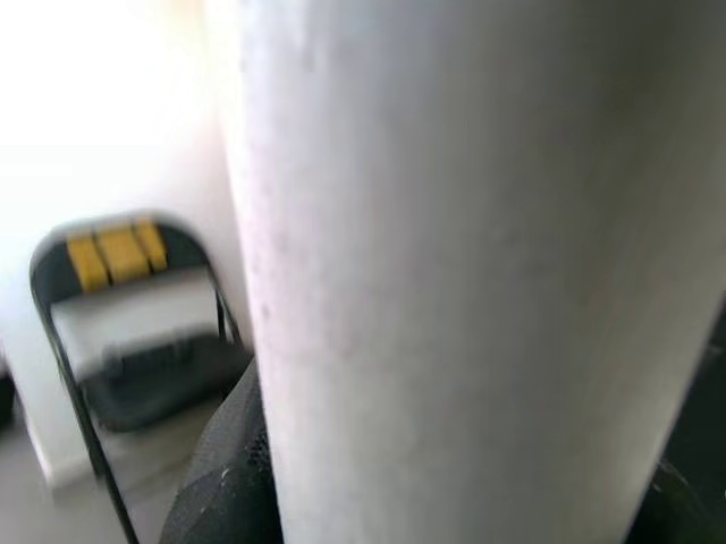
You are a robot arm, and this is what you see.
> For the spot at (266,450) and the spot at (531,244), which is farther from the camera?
spot at (266,450)
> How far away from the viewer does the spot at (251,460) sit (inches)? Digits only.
3
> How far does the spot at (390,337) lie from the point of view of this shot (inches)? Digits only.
2
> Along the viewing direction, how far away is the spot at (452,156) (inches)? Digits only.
2
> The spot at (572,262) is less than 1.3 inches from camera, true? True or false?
False.
